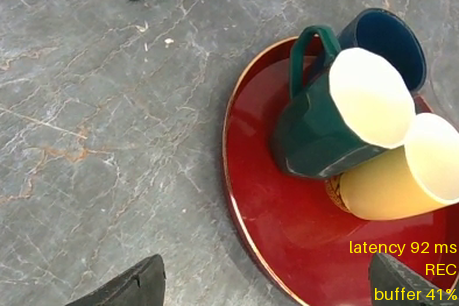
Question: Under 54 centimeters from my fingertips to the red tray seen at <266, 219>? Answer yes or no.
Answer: yes

